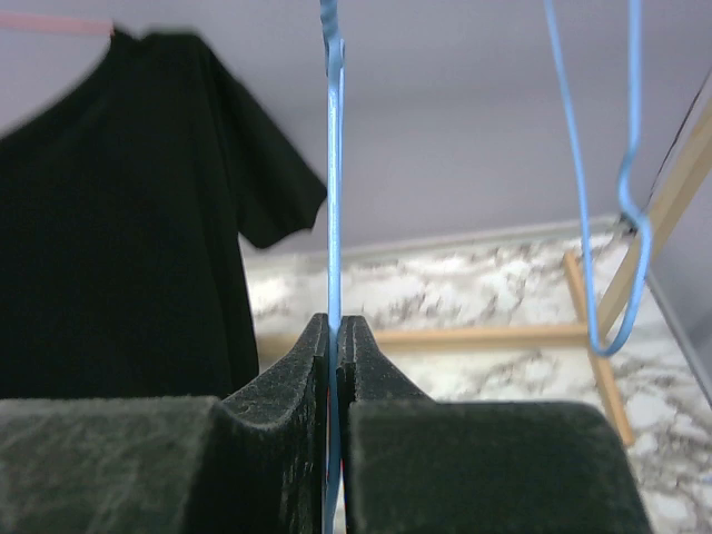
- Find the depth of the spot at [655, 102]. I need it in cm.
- 54.3 centimeters
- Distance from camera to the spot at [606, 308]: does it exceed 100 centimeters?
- Nope
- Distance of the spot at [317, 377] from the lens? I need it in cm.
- 9.4 centimeters
